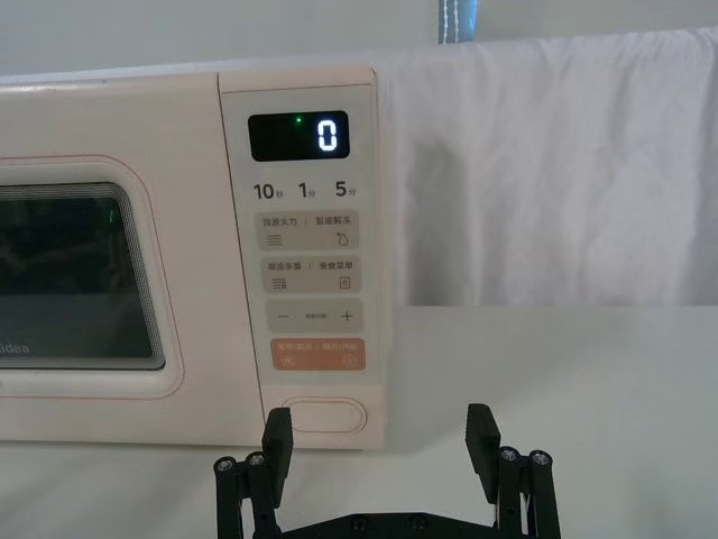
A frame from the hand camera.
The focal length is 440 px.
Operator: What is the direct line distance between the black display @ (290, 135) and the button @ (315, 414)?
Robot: approx. 17.7 cm
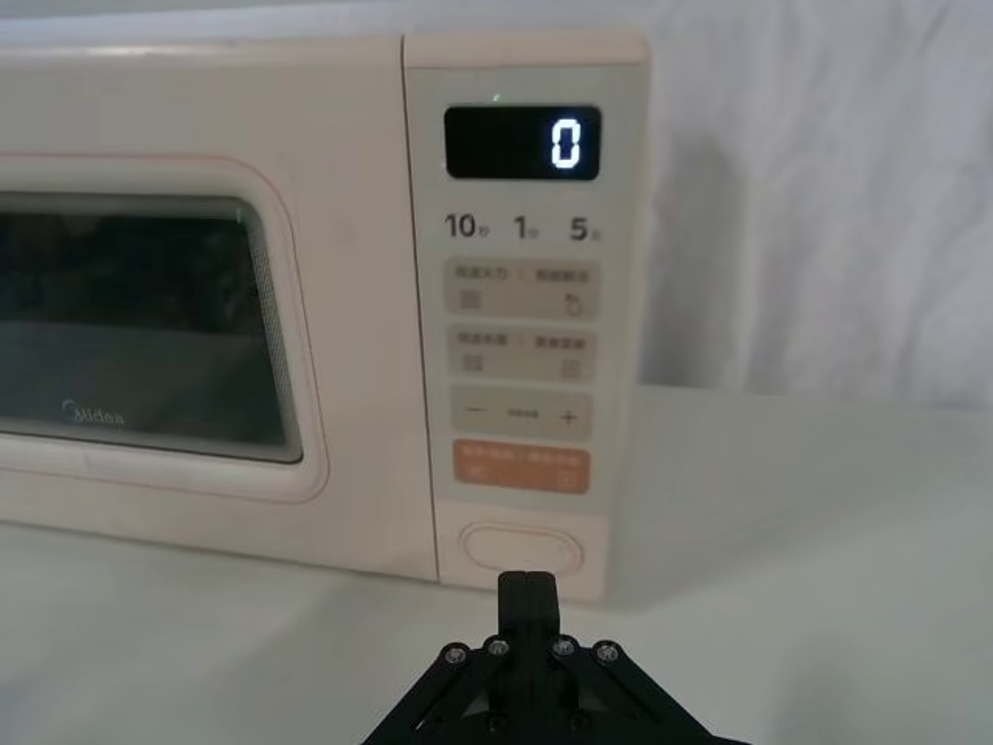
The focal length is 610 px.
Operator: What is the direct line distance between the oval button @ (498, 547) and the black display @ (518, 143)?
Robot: approx. 17.7 cm
